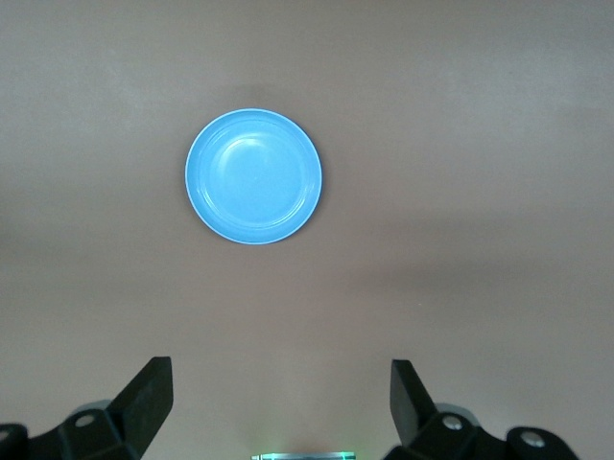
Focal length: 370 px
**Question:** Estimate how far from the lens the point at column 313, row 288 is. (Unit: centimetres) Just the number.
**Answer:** 61.5

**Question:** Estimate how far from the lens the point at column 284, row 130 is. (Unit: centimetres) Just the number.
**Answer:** 54.9

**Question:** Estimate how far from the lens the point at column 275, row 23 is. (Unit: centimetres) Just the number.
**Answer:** 52.5

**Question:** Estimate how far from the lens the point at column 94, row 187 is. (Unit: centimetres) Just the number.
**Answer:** 56.5

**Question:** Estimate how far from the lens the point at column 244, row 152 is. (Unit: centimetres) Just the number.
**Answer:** 56.0

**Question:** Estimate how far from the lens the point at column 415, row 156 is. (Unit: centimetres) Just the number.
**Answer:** 57.5

